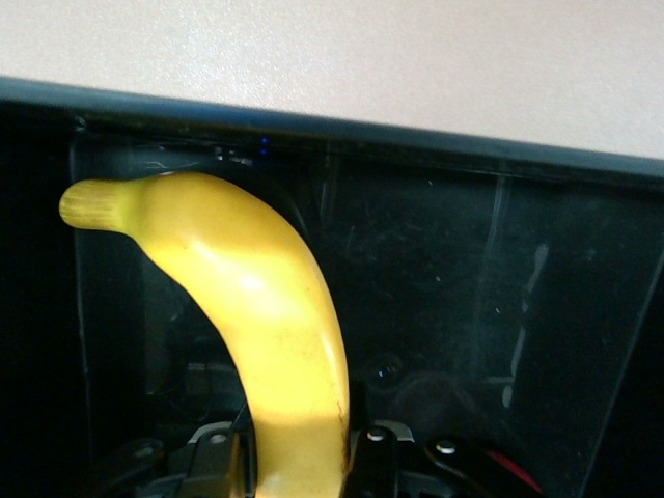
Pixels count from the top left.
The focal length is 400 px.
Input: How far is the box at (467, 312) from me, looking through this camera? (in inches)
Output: 8.5 in
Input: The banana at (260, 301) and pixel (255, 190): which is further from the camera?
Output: pixel (255, 190)
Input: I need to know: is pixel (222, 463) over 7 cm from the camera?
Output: yep
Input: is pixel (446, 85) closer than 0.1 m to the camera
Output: nope
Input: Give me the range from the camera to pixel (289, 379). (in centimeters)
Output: 12.4 cm
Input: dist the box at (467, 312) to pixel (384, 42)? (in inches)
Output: 5.5 in
